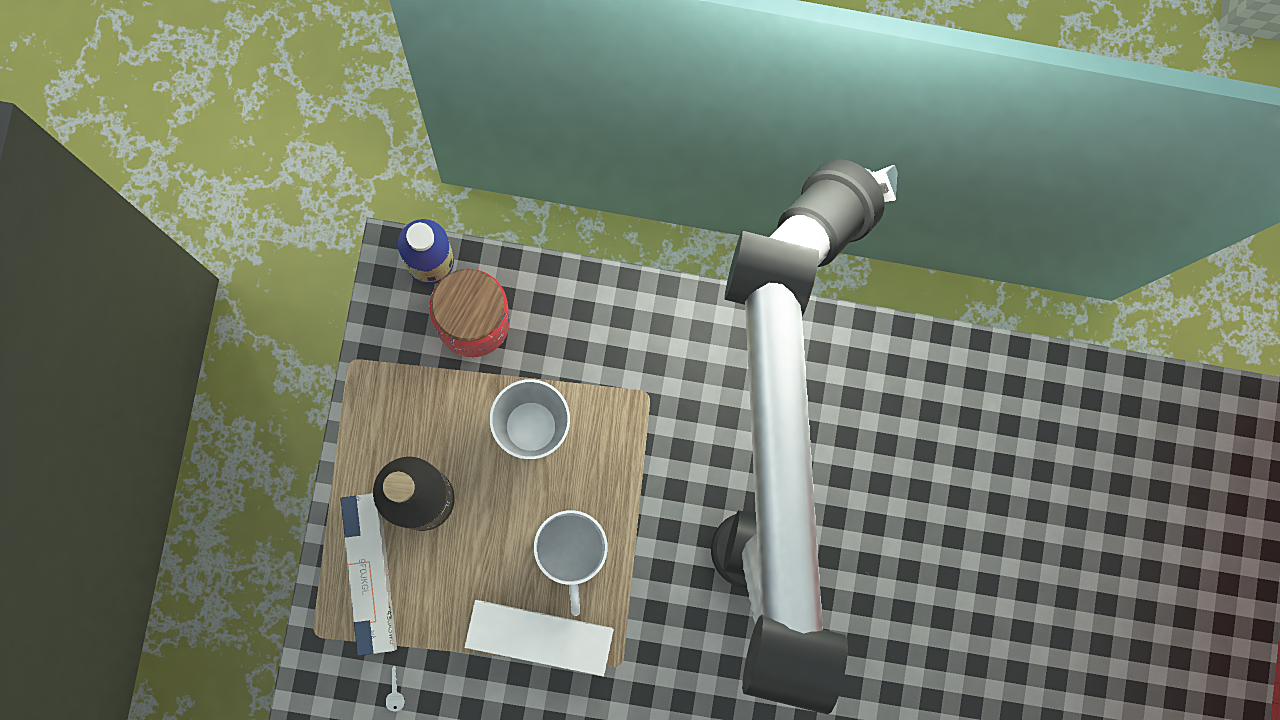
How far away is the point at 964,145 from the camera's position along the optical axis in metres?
2.01

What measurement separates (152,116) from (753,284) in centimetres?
161.4

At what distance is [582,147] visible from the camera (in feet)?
7.64

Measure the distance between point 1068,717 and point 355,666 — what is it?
2.798ft

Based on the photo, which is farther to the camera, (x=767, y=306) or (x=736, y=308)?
(x=736, y=308)

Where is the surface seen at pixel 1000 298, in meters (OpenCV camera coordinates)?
(0.643, -0.110, 2.741)

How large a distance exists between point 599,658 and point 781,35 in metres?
0.74

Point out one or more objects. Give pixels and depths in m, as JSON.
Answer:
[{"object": "bottle", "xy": [426, 251], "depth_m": 1.747}, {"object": "block", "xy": [539, 638], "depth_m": 1.788}]

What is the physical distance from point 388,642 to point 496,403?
0.30 meters

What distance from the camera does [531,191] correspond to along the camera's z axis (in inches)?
104.80

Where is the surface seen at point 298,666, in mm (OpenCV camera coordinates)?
(-400, 359, 1801)

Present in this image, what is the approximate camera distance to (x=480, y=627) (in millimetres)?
1786

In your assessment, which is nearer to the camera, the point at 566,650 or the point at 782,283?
the point at 782,283

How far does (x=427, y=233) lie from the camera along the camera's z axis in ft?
5.68

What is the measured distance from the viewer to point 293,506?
2622mm

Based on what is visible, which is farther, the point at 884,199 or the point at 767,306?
the point at 884,199

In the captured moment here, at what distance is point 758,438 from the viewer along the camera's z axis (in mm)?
1401

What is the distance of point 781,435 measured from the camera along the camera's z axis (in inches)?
54.70
